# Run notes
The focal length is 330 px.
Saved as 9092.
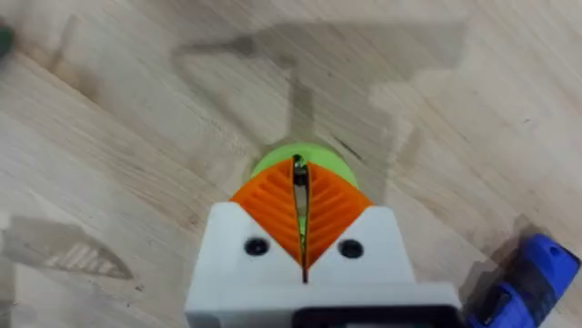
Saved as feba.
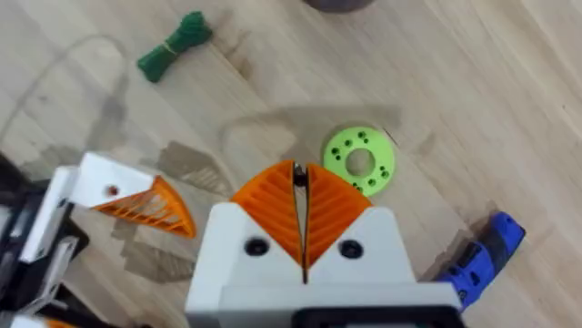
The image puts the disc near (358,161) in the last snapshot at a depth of 427 mm.
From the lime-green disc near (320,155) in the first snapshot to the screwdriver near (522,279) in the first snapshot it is 196 mm.
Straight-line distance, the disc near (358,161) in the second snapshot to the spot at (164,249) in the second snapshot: 278 mm.
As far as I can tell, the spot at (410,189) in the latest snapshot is 437 mm from the camera.
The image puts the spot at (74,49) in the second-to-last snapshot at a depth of 238 mm.
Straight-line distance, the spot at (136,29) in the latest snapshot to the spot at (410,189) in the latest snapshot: 397 mm.
